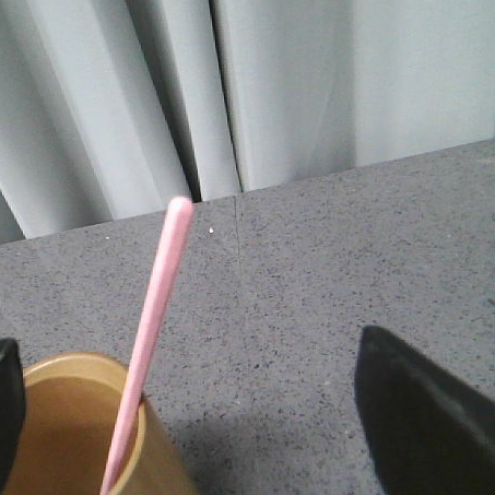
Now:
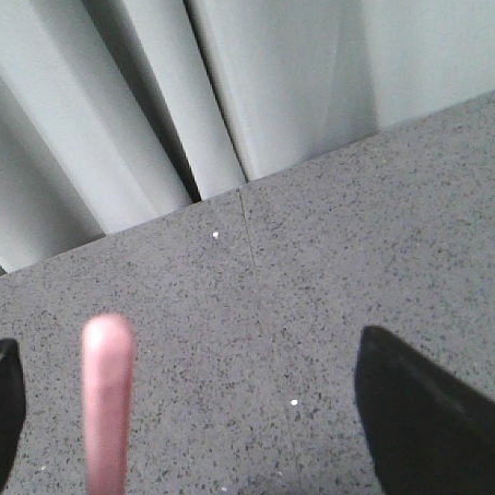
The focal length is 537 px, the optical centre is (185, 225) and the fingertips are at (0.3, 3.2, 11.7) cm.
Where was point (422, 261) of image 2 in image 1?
[369, 266]
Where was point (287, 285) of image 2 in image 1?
[263, 273]
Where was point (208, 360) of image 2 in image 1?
[192, 320]
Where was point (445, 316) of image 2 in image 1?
[379, 306]
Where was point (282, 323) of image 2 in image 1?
[255, 300]
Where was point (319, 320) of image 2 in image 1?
[284, 300]
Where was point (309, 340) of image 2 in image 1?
[274, 313]
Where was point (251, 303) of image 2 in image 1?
[233, 282]
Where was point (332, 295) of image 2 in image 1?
[297, 283]
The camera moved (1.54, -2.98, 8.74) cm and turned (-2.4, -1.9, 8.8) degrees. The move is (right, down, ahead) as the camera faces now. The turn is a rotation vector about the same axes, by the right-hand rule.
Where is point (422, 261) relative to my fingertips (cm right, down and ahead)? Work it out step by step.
Match in image 1: (369, 266)
Lens distortion: small
Without the rotation = (369, 266) rotated by (2.4, 1.9, -8.8) degrees = (391, 214)
Shift in y = 214 - 261 = -47 px
Pixels from centre = 214 - 225 = -11 px
Depth = (focal length * move down - pixels from centre * move ahead) / shift = (537 * (-2.98) - (-11) * 8.74) / (-47) = (-1600.26 - (-96.14)) / (-47) = -1504.12 / (-47) = 32.0 cm
Right of the camera ~ 13.9 cm
Down from the camera ~ 2.1 cm
From the fingertips = (right, down, depth) - fingertips = (13.9, 2.1, 32.0) - (0.3, 3.2, 11.7) = (13.6, -1.1, 20.3) cm
If I closed now, would that point be between the fingertips? no
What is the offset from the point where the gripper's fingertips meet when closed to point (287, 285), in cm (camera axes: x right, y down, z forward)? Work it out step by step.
Match in image 1: (263, 273)
Lens distortion: small
Without the rotation = (263, 273) rotated by (2.4, 1.9, -8.8) degrees = (286, 237)
Shift in y = 237 - 285 = -48 px
Pixels from centre = 237 - 225 = 12 px
Depth = (focal length * move down - pixels from centre * move ahead) / shift = (537 * (-2.98) - 12 * 8.74) / (-48) = (-1600.26 - 104.88) / (-48) = -1705.14 / (-48) = 35.5 cm
Right of the camera = (x - centre x) * depth / focal length = (287 - 185) * 35.5 / 537 = 6.7 cm
Down from the camera = (y - centre y) * depth / focal length = (285 - 225) * 35.5 / 537 = 4.0 cm
From the fingertips = (right, down, depth) - fingertips = (6.7, 4.0, 35.5) - (0.3, 3.2, 11.7) = (6.4, 0.8, 23.8) cm
If I closed now, would that point be between the fingertips? no
